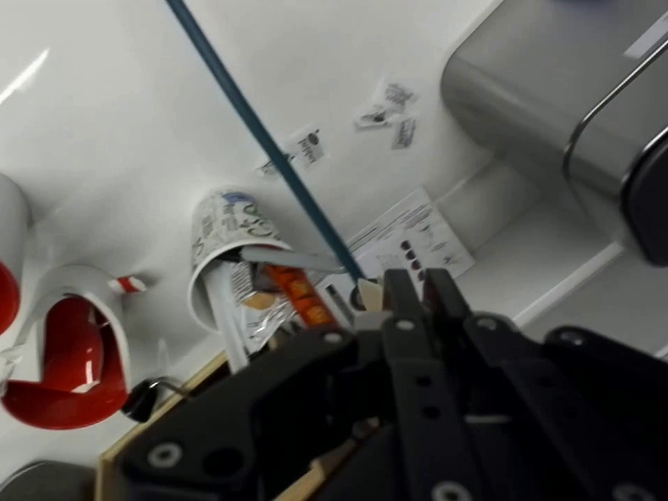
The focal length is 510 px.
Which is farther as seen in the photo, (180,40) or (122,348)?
(122,348)

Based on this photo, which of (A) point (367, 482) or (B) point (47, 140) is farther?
(B) point (47, 140)

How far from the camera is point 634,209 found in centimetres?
30.5

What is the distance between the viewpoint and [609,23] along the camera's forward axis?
341 mm

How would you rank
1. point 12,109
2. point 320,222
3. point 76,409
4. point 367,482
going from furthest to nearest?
point 76,409 → point 12,109 → point 320,222 → point 367,482

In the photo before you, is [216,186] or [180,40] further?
[216,186]

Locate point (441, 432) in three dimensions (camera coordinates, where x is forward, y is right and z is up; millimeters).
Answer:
(83, 17, -29)

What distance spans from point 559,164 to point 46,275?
1.338 ft

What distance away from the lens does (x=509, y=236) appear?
0.593 meters

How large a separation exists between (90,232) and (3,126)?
102mm

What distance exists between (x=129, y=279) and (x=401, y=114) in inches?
10.97

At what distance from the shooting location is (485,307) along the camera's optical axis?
2.105 feet

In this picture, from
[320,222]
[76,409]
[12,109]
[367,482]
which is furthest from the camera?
[76,409]

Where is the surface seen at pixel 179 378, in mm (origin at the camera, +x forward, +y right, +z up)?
(547, -167, -138)

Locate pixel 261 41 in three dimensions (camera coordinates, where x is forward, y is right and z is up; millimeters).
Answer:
(387, -55, 159)

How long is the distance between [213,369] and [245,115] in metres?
0.345

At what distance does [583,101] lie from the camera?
1.067 ft

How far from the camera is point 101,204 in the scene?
1.360 feet

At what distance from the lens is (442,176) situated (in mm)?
516

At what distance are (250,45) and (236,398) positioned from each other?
34.4 cm

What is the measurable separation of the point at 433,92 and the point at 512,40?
3.20 inches

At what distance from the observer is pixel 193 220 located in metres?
0.439

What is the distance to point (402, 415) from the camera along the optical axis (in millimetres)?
88
